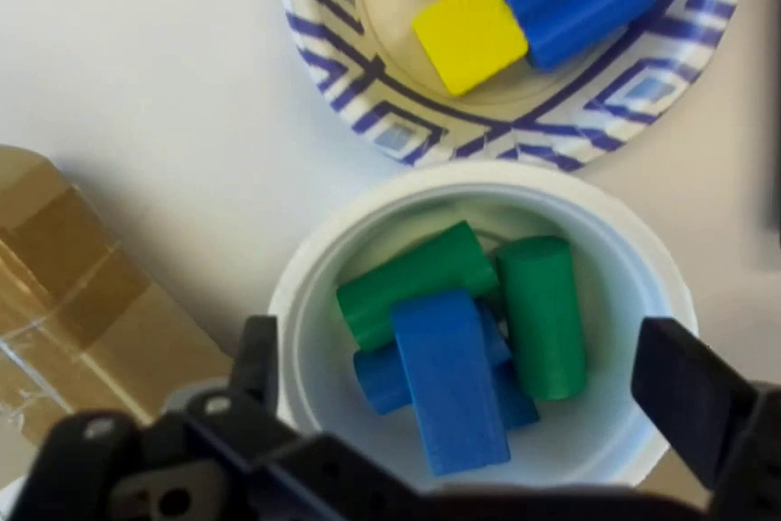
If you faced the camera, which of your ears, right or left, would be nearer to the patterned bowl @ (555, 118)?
left
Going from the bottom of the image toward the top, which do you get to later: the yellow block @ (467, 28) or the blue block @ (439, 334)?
the yellow block
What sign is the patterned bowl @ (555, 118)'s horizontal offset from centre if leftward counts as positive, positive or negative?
negative
